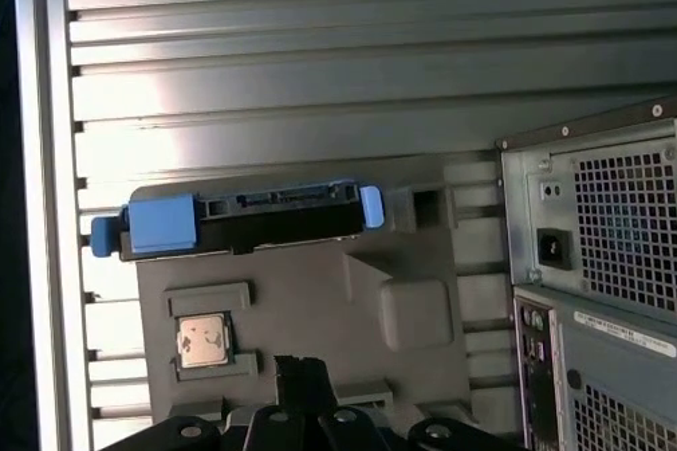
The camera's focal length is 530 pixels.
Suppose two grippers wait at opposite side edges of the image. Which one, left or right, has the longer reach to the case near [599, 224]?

left

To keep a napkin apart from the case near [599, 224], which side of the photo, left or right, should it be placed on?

left

